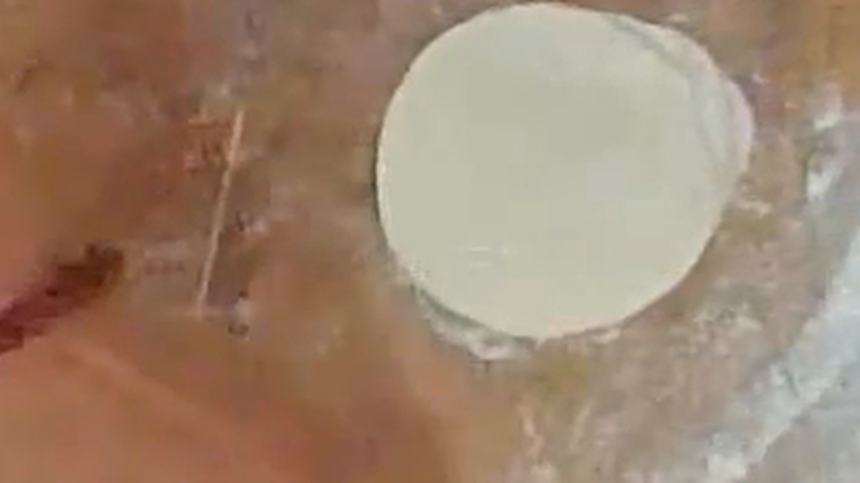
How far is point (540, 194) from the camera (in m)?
0.47
